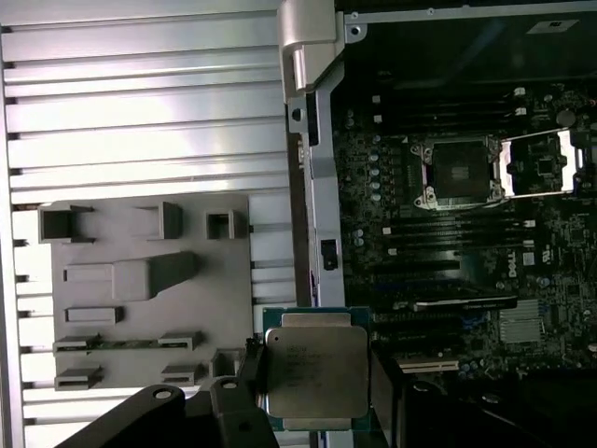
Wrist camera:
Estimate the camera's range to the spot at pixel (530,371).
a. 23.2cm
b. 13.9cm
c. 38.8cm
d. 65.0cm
c.
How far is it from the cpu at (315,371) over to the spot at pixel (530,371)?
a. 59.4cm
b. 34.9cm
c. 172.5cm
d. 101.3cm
b.
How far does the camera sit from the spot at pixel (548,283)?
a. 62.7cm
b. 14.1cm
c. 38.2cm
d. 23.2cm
c.
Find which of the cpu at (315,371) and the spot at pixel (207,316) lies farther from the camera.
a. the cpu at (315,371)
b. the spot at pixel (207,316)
b.
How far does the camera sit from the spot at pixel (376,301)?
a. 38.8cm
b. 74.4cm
a.
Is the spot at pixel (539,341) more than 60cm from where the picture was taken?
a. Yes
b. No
b.
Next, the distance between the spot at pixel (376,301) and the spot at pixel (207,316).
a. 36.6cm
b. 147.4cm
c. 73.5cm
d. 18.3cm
d.
